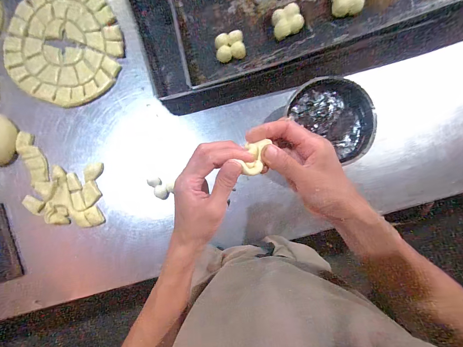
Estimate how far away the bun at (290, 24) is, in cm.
55.8
